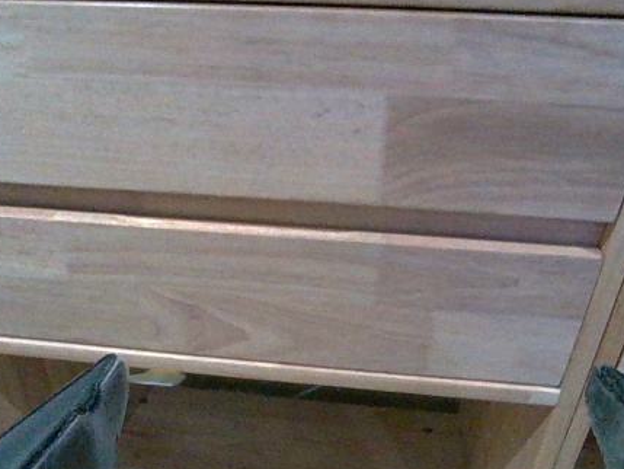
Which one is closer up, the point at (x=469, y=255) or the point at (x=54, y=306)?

the point at (x=469, y=255)

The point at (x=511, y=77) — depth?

about 363 mm

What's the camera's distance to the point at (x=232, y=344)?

about 493 mm

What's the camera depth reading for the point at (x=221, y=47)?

about 370 mm

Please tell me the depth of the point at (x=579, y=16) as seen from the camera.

about 350 mm

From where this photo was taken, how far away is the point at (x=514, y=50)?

about 355 mm

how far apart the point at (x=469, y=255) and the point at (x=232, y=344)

about 210 mm

